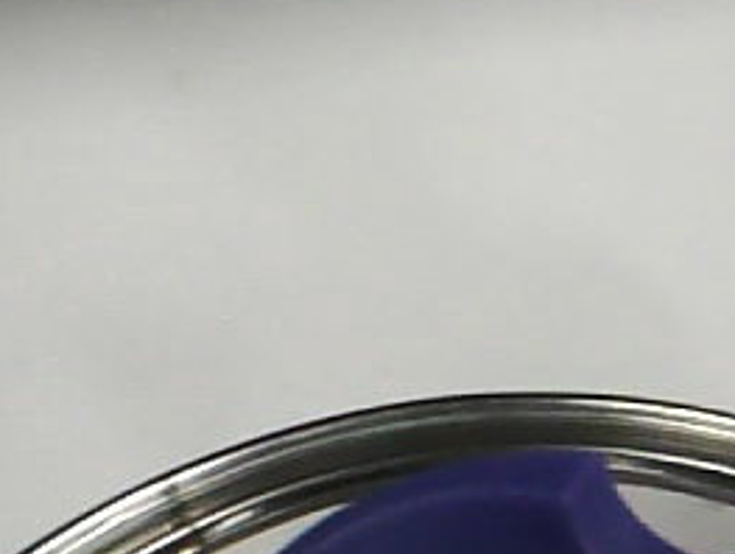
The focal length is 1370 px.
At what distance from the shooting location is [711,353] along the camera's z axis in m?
0.467

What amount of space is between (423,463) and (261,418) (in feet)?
0.794

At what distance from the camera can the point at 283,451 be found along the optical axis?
18.2cm

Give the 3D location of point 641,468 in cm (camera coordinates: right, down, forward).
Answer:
(3.7, 2.6, 18.3)

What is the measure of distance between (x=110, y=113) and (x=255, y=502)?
0.198 metres

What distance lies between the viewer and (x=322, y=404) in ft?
1.399

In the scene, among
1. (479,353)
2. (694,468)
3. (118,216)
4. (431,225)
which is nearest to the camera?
(694,468)

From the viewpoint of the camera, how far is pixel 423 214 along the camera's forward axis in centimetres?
40.4

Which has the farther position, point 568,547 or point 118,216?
point 118,216

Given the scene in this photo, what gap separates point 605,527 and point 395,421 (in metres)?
0.071

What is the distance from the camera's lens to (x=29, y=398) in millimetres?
394

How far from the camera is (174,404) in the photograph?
41.0 cm

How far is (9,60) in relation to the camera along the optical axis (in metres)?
0.346

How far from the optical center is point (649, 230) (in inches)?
17.03

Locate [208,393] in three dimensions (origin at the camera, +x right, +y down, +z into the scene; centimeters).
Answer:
(-4.5, 3.4, 41.1)

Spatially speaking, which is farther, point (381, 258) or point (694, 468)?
point (381, 258)

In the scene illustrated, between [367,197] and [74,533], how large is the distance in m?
0.233

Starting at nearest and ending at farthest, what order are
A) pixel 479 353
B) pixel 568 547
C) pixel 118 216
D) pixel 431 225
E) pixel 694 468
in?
pixel 568 547, pixel 694 468, pixel 118 216, pixel 431 225, pixel 479 353

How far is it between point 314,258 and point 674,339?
13.5 cm

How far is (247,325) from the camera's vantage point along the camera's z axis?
404 millimetres

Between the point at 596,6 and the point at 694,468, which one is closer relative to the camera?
the point at 694,468

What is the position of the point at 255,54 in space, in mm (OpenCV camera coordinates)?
(-28, -57, 364)
